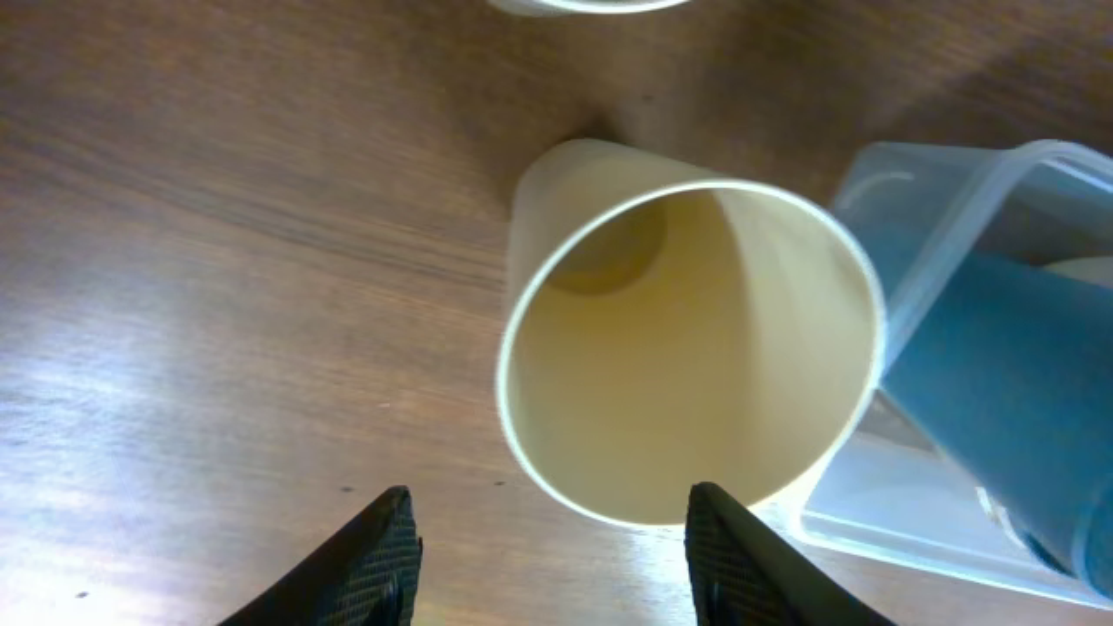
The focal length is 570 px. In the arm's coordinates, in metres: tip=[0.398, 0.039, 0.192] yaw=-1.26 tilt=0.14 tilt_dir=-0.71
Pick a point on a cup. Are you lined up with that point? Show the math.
Cup: pixel (689, 350)
Going straight down, the gripper lands at: (511, 229)
Error right in the image: about 0.064 m
Error up in the image: about -0.025 m
Image right, in the arm's axes = (cos(yaw), sin(yaw)) = (cos(-1.26), sin(-1.26)) = (0.306, -0.952)
Image up, in the arm's axes = (-sin(yaw), cos(yaw)) = (0.952, 0.306)
Move = error right * image right + error up * image up = 0.064 * (0.306, -0.952) + (-0.025) * (0.952, 0.306) = (-0.004, -0.069) m
Target = tip + move = (0.398, 0.039) + (-0.004, -0.069) = (0.394, -0.030) m
Distance to move = sqrt((-0.004)^2 + (-0.069)^2) = 0.069 m
Lined up (within 0.02 m)? 0.069 >= 0.02, so no
